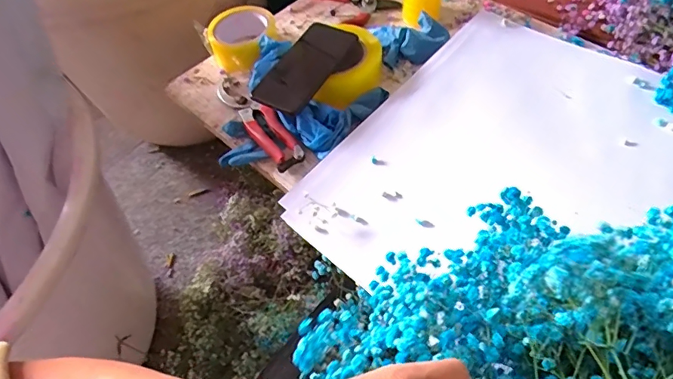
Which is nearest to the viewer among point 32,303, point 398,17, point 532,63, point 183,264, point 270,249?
point 32,303

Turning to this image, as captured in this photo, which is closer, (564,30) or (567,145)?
(567,145)

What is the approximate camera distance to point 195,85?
2.322 ft

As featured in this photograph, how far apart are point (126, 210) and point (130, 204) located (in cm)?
1.9

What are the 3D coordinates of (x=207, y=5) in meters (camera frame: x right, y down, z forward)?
(-0.284, -0.406, 1.026)

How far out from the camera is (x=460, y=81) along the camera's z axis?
24.81 inches

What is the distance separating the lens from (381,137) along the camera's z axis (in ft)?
1.922

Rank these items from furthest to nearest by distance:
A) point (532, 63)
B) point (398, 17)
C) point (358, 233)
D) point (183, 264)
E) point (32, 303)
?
point (183, 264) > point (398, 17) > point (532, 63) > point (32, 303) > point (358, 233)

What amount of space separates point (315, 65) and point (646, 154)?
1.364ft

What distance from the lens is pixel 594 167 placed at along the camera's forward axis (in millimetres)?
547

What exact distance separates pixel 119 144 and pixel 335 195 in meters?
1.140

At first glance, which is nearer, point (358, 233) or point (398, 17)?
point (358, 233)

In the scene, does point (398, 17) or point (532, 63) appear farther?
point (398, 17)

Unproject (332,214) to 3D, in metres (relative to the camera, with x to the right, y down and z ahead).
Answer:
(-0.005, 0.027, 0.511)

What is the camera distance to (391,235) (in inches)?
19.96

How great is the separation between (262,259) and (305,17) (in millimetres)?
580

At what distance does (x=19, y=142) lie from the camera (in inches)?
28.63

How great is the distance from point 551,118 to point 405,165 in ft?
0.665

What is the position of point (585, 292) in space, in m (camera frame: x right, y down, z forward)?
(0.180, 0.074, 0.335)

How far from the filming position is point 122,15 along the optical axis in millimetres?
928

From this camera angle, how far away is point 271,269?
1134mm

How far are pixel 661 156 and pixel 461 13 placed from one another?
1.244 feet

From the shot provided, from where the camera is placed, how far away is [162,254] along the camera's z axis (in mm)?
1261
